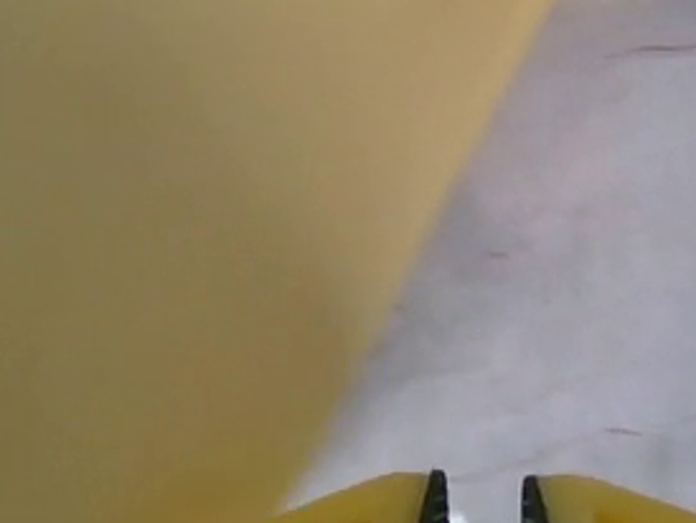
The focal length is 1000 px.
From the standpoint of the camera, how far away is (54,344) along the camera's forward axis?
3.34 inches

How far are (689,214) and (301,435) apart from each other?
60mm

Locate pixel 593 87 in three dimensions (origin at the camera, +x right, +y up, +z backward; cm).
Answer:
(2.8, 2.0, -11.0)

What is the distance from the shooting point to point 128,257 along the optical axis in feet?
0.28

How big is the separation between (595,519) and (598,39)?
2.13 inches

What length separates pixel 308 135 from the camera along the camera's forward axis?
0.300 feet

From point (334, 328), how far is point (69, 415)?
0.084ft

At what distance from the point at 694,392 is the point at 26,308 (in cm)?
9.6

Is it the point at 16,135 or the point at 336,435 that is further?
the point at 336,435

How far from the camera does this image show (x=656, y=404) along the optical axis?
0.14 m

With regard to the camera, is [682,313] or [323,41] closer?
[323,41]

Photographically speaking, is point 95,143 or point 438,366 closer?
point 95,143

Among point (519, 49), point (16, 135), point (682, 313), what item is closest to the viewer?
point (16, 135)

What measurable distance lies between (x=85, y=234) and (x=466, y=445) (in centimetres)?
5.4

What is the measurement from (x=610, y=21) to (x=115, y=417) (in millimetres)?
66

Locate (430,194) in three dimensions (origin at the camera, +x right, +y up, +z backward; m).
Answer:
(0.009, 0.007, -0.102)

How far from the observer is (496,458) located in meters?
0.12

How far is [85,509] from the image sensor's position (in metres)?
0.09

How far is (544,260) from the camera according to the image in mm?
115

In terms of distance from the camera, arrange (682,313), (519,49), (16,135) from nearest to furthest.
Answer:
1. (16,135)
2. (519,49)
3. (682,313)

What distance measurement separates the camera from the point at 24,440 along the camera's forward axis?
0.283 ft

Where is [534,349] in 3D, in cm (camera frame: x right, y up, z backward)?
(2.2, -1.0, -11.8)

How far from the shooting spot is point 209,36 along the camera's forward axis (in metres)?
0.08
